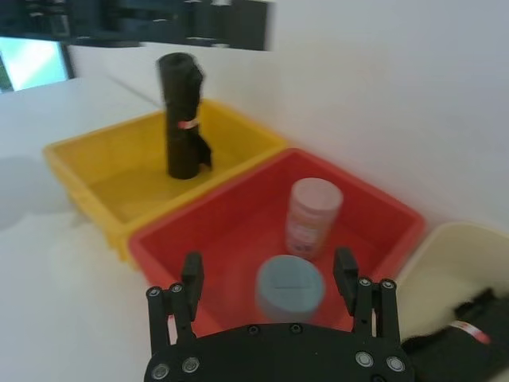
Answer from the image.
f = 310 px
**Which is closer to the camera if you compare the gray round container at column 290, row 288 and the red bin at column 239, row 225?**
The gray round container

